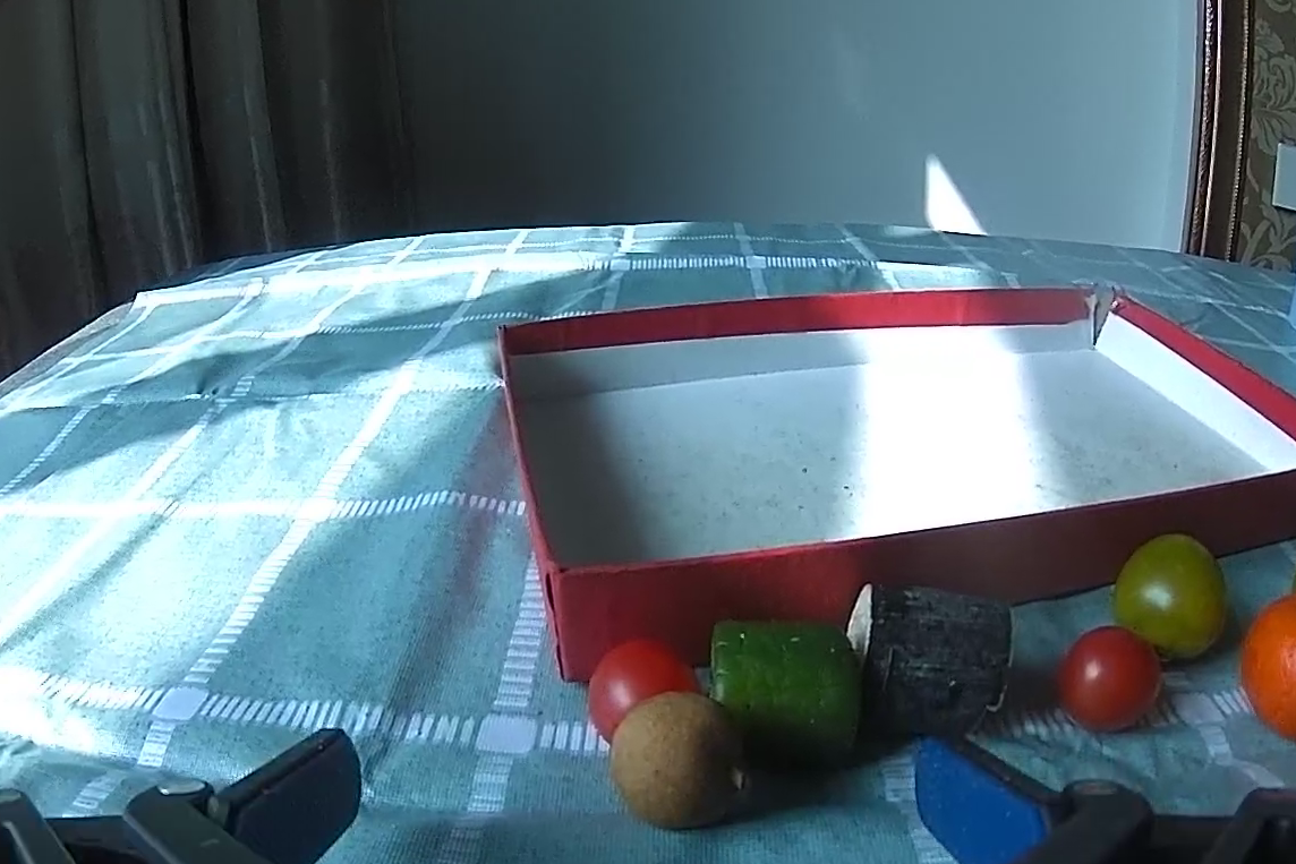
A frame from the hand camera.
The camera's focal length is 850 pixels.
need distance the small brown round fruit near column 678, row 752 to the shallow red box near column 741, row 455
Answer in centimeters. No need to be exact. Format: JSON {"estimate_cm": 17}
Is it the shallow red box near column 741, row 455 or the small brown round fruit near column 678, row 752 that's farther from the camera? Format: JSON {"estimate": "shallow red box"}
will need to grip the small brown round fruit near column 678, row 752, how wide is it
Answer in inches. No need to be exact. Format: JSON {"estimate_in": 1}
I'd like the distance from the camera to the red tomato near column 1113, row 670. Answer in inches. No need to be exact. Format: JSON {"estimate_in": 7}
